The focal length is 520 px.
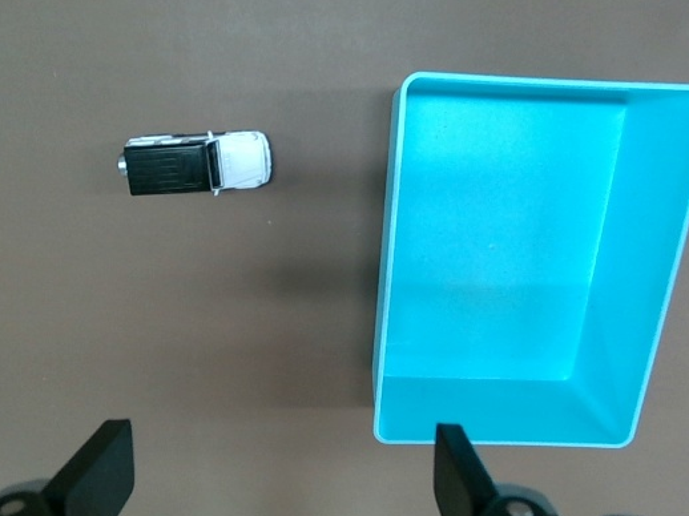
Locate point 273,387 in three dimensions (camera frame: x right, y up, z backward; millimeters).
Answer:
(-78, -141, -558)

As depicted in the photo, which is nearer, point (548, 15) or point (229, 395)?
point (548, 15)

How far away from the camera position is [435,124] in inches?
19.02

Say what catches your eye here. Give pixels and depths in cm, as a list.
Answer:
- bin [383, 299]: 44.5 cm

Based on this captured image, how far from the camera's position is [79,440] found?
565 millimetres

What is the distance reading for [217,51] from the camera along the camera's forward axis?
45.5 centimetres

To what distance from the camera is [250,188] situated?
1.621 ft

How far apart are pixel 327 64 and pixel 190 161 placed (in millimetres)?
152

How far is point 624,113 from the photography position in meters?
0.490

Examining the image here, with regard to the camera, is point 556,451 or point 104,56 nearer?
point 104,56

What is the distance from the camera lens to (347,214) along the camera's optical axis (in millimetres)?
506

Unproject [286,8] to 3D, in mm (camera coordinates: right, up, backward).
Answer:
(-51, 220, -447)

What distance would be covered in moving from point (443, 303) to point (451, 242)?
66 millimetres

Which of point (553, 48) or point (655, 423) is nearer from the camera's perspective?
point (553, 48)

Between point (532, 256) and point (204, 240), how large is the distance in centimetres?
33.1

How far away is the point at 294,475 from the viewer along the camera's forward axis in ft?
1.947

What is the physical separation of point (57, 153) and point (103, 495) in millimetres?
434

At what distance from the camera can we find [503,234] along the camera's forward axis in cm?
52.0
